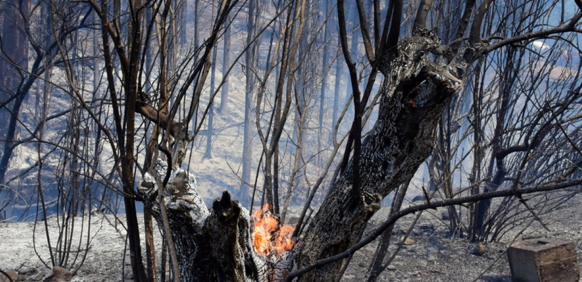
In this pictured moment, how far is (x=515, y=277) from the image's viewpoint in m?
4.36

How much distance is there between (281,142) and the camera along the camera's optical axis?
24.9 m

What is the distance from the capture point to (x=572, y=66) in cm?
554

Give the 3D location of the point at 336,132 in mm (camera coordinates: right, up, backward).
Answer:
(303, 55, -3203)

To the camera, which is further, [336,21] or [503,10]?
[336,21]

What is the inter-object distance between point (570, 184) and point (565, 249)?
353cm

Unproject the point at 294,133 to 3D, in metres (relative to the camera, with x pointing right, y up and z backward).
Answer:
(0.14, 0.29, -18.03)

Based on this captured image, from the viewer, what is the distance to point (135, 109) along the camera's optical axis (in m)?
1.88

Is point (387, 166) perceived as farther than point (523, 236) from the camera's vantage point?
No

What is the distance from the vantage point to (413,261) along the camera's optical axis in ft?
17.8

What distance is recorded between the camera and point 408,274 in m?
5.07

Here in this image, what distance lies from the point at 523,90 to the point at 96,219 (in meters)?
6.08

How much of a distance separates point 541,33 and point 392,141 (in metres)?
0.93

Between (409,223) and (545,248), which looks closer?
(545,248)

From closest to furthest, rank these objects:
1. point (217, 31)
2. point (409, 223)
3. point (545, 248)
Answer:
point (217, 31)
point (545, 248)
point (409, 223)

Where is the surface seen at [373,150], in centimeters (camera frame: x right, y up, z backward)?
(35, -4, -203)

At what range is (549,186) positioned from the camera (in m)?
1.29

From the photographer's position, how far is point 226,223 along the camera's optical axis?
182cm

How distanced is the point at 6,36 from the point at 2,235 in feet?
30.6

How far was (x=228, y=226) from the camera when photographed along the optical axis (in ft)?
6.00

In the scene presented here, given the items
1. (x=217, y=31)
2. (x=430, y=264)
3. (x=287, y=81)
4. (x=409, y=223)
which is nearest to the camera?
(x=217, y=31)

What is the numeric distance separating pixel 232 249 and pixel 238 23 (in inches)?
1001

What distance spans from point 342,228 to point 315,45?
1003 cm
